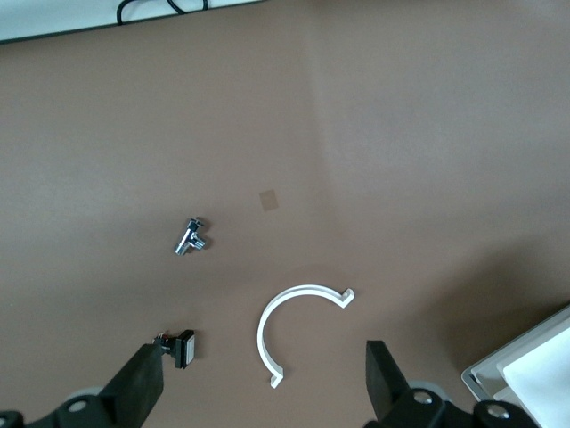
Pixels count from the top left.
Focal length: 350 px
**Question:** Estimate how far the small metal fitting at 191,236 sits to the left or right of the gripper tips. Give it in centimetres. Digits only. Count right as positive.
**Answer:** -13.5

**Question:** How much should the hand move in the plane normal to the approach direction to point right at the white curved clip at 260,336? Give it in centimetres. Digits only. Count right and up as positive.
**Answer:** (-3.3, -15.5)

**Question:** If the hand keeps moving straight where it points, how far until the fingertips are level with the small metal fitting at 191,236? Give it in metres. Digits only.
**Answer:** 0.354

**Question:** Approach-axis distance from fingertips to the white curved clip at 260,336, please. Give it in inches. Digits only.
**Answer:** 14.2

